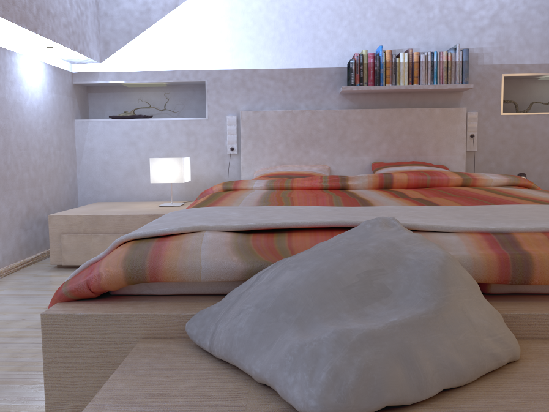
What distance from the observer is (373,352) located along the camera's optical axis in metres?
0.83

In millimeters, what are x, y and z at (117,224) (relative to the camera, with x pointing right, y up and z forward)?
(-940, -114, 3250)

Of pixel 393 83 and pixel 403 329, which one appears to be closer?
pixel 403 329

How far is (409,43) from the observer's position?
4.00 meters

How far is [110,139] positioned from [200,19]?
1.13 metres

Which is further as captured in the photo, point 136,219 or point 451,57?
point 451,57

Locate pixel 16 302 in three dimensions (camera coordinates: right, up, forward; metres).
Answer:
(-1.21, -0.45, 2.54)

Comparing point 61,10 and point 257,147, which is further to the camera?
point 257,147

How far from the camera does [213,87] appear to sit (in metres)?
4.08

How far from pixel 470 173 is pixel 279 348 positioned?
2525 mm

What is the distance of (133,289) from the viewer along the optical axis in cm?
127

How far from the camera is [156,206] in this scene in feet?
12.1

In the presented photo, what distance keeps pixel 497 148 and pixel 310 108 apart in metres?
1.42

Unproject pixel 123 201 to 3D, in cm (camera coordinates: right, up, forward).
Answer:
(-116, 3, 419)

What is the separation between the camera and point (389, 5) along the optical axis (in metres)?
3.97

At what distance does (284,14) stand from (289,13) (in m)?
0.04

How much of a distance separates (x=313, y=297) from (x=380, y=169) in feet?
9.87

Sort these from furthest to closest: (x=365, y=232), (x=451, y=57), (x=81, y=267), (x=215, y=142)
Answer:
(x=215, y=142) → (x=451, y=57) → (x=81, y=267) → (x=365, y=232)

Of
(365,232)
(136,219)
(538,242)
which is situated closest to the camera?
(365,232)

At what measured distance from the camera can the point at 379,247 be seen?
1072 millimetres

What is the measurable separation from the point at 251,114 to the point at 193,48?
0.68 meters

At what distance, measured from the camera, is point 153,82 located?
13.4 ft

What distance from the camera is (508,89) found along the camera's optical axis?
4.30m
